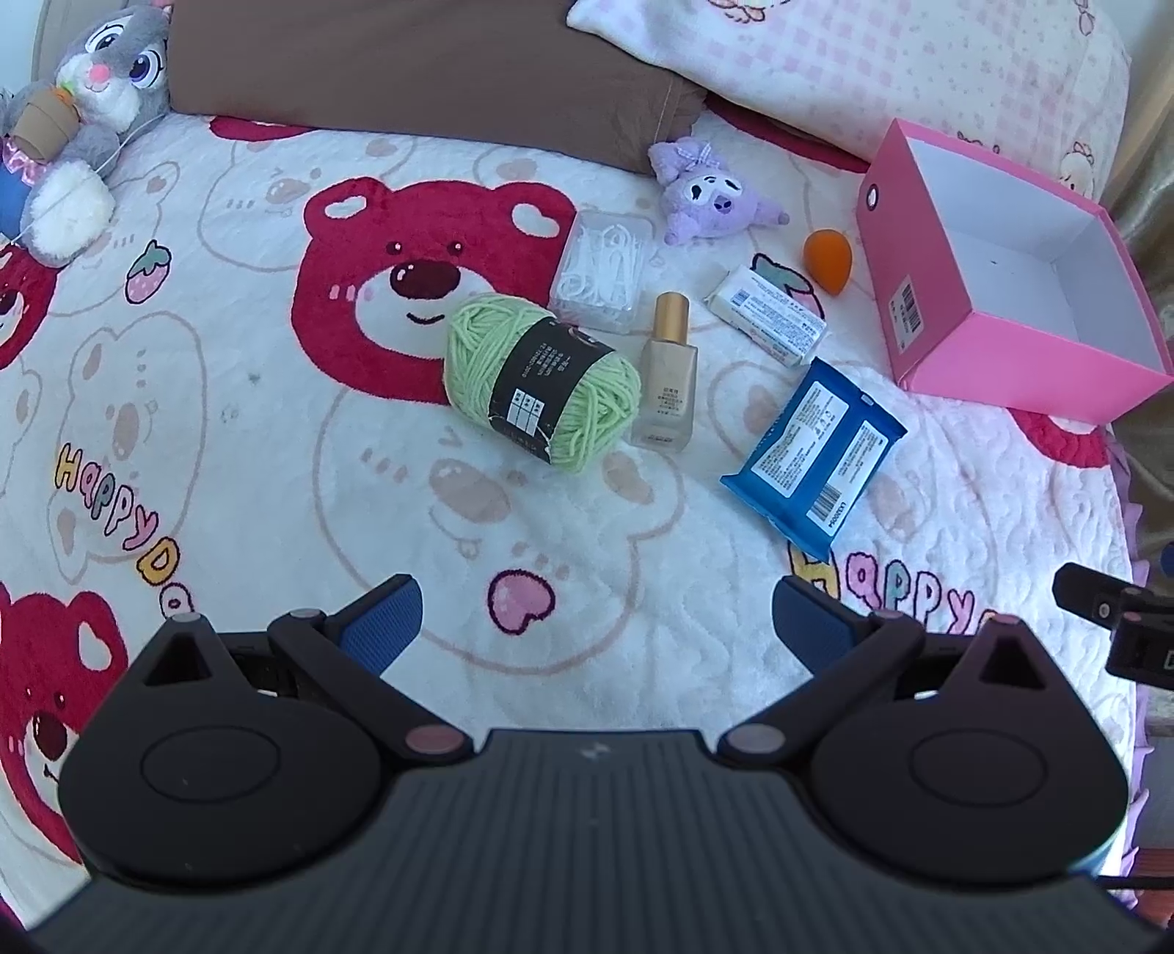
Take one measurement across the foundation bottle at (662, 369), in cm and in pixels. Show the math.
Physical size: about 3.5 cm
Opposite edges: (641, 367), (696, 374)
Apparent size = sqrt((696 - 641)^2 + (374 - 367)^2) = 55 px
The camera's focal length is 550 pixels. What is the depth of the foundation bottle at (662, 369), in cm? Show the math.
Depth = focal length * physical size / apparent size = 550 * 3.5 / 55 = 35.0 cm
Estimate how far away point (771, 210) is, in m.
0.395
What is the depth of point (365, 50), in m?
0.377
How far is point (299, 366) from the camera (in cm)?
35.3
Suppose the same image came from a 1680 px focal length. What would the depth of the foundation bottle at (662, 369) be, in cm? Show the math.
Depth = focal length * physical size / apparent size = 1680 * 3.5 / 55 = 106.9 cm
